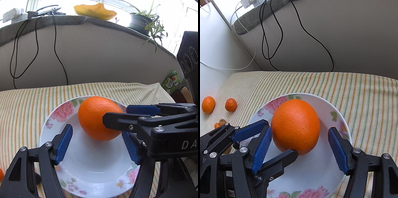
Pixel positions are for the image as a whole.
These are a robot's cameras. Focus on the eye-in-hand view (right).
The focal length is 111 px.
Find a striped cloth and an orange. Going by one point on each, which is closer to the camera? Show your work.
Striped cloth: at (378, 103), depth: about 14.8 cm
Orange: at (295, 127), depth: about 11.3 cm
Depths: 11.3 < 14.8
Closer: orange
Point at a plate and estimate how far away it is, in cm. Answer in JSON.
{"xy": [307, 192], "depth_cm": 10.1}
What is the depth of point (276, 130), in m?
0.119
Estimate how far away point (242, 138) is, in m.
0.137
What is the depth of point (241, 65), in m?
0.491
